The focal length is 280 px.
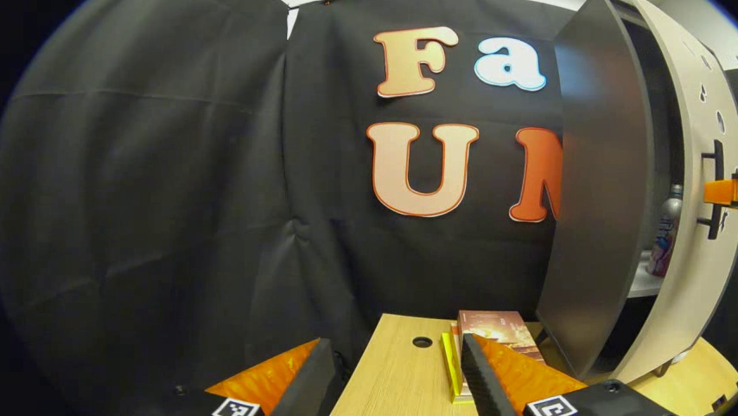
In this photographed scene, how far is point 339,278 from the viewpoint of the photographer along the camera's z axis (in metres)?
0.963

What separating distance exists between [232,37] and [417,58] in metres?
0.613

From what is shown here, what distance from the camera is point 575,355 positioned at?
13.61 inches

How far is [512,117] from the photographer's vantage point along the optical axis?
729mm

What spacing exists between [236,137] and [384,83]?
1.647 ft

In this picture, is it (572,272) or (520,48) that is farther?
(520,48)

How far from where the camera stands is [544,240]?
2.391 ft

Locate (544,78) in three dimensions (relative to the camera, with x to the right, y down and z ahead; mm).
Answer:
(567, -501, 684)

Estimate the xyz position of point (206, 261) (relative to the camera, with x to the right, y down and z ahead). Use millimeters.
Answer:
(-434, 155, 632)

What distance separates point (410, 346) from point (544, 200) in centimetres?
63.1

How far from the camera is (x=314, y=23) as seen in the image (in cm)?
85.1

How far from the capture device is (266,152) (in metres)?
0.811

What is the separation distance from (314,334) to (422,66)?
1130 millimetres

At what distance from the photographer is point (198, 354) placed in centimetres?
55.5

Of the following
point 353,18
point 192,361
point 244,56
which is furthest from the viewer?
point 353,18

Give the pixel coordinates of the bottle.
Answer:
[666, 230]

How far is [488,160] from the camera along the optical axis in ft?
2.493

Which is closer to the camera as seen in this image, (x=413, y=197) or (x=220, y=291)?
(x=220, y=291)

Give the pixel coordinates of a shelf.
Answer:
[644, 286]

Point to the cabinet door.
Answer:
[696,188]
